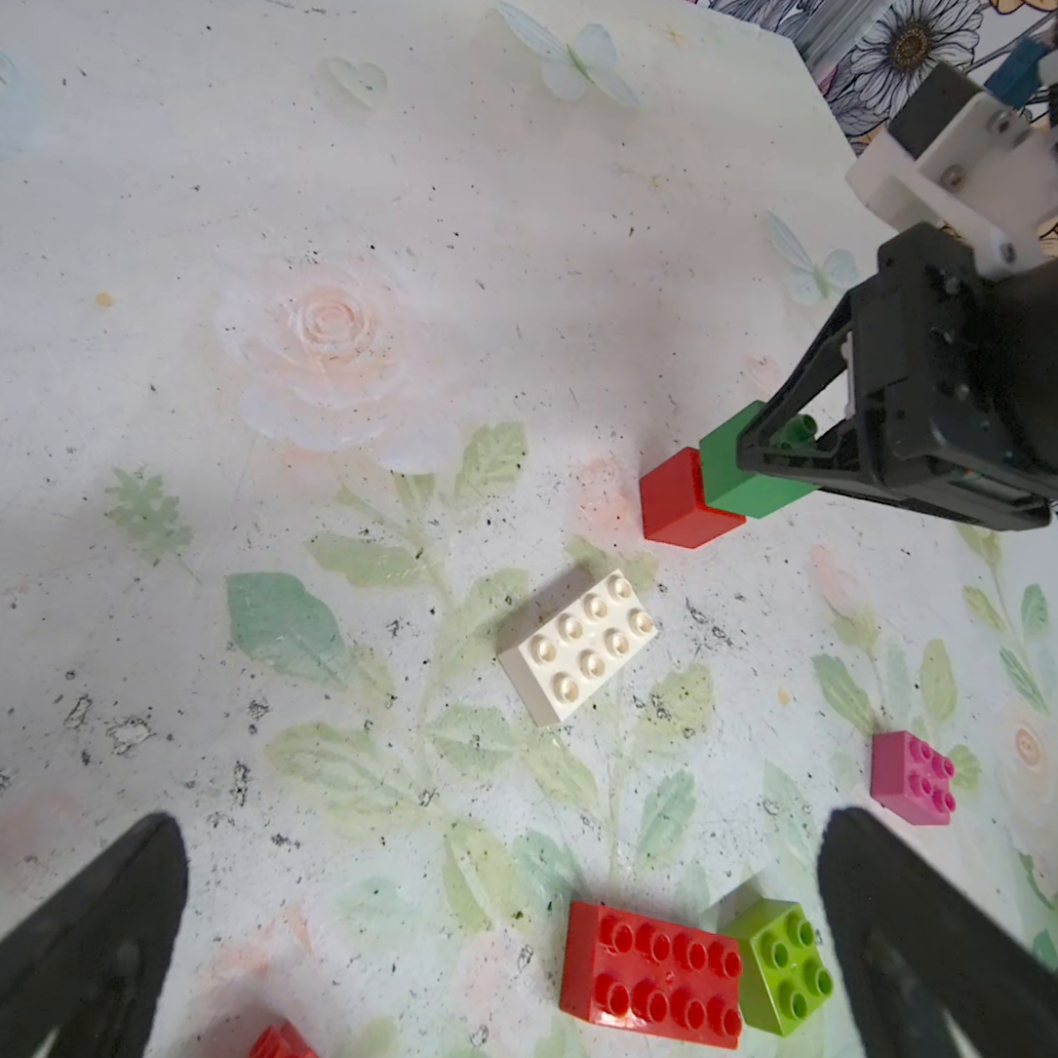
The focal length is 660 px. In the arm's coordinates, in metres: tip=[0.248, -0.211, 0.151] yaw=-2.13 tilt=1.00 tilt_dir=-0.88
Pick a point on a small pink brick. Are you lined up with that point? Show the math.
Small pink brick: pixel (913, 774)
Spot straight below the gripper: (315, 836)
Error right in the picture ≈ 0.284 m
Error up in the picture ≈ 0.022 m
Picture right, in the arm's axes = (cos(yaw), sin(yaw)) = (cos(-2.13), sin(-2.13)) = (-0.531, -0.848)
Picture up, in the arm's axes = (-sin(yaw), cos(yaw)) = (0.848, -0.531)
Move = error right * picture right + error up * picture up = 0.284 * (-0.531, -0.848) + 0.022 * (0.848, -0.531) = (-0.132, -0.253) m
Target = tip + move = (0.248, -0.211) + (-0.132, -0.253) = (0.116, -0.464) m
Length of the move = sqrt((-0.132)^2 + (-0.253)^2) = 0.285 m
Lined up (within 0.02 m)? 0.285 >= 0.02, so no
